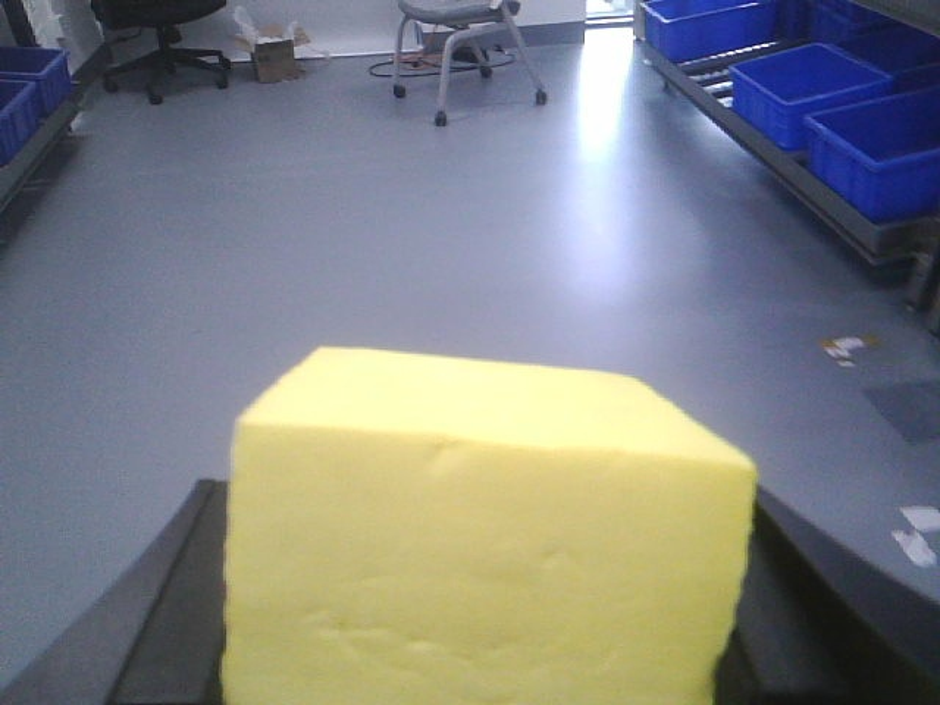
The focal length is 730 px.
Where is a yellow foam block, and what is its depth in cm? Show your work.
Location: (485, 501)
Endpoints: (227, 524), (748, 542)
Size in the image = sqrt((748 - 227)^2 + (542 - 524)^2) = 521 px
Physical size ≈ 5.8 cm
Distance from the camera = focal length * physical size / size in the image = 730 * 5.8 / 521 = 8.1 cm
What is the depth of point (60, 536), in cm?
141.0
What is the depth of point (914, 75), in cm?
206.5
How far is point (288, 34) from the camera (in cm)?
364.6
